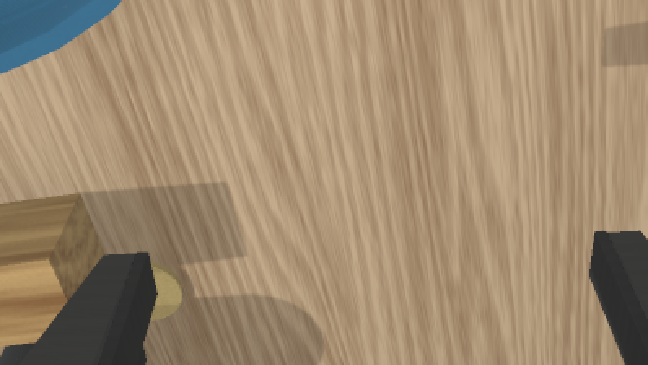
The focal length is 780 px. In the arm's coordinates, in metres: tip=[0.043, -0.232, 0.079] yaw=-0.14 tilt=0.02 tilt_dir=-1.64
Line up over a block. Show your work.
Block: at (23, 266)
Going straight down, the gripper lands at: (361, 78)
Offset right in the image ~ -0.073 m
Offset up in the image ~ -0.027 m
Image right, in the arm's axes = (cos(yaw), sin(yaw)) = (cos(-0.14), sin(-0.14)) = (0.990, -0.140)
Image up, in the arm's axes = (-sin(yaw), cos(yaw)) = (0.140, 0.990)
Move = offset right * image right + offset up * image up = -0.073 * (0.990, -0.140) + (-0.027) * (0.140, 0.990) = (-0.076, -0.017) m
New position = tip + move = (0.043, -0.232) + (-0.076, -0.017) = (-0.033, -0.249) m
Length of the move = sqrt((-0.076)**2 + (-0.017)**2) = 0.078 m
Already lined up (within 0.02 m)? 0.078 >= 0.02, so no
